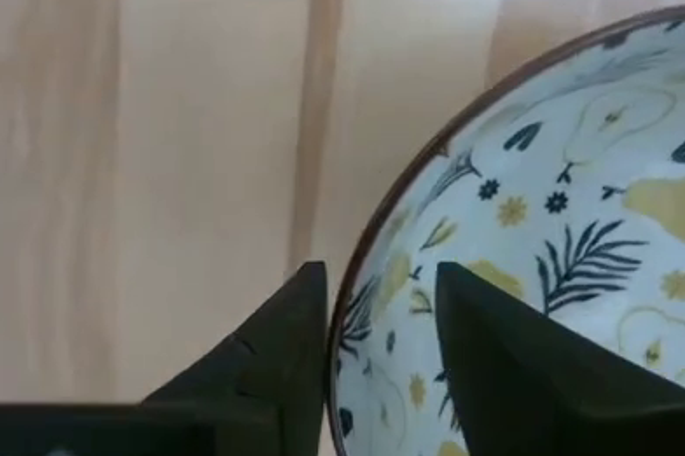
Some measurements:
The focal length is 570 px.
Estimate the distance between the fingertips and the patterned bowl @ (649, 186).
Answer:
Close to 6.1 centimeters.
